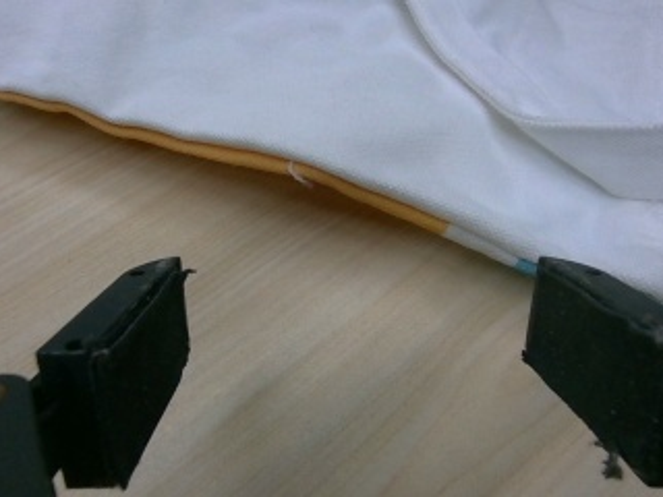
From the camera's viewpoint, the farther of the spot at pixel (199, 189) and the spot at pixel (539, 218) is the spot at pixel (199, 189).
